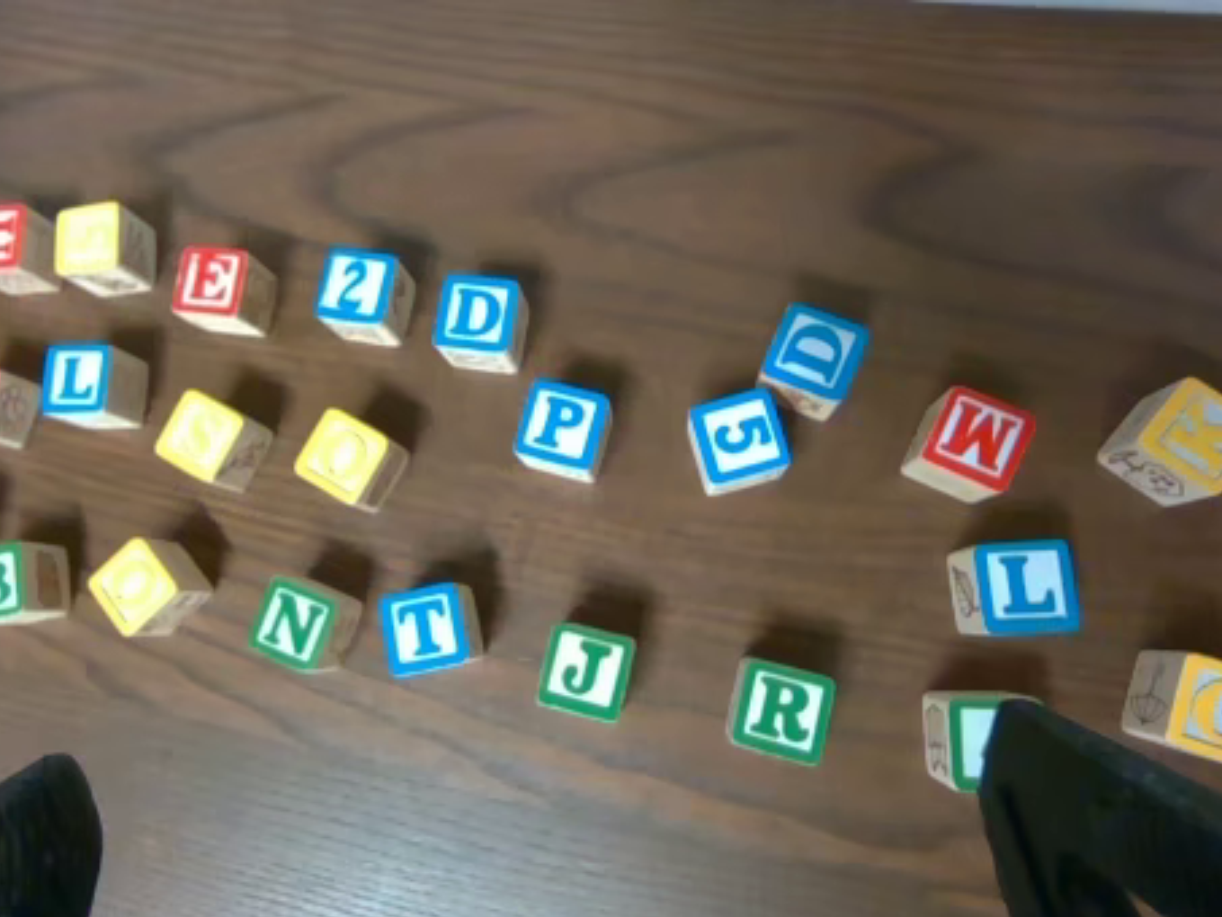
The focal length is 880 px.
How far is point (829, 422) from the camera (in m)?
0.340
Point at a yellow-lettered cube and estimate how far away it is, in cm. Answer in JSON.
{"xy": [352, 459], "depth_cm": 34.1}
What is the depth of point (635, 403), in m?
0.355
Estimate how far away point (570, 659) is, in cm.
31.4
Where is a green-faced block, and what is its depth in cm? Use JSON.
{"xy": [586, 664], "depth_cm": 31.3}
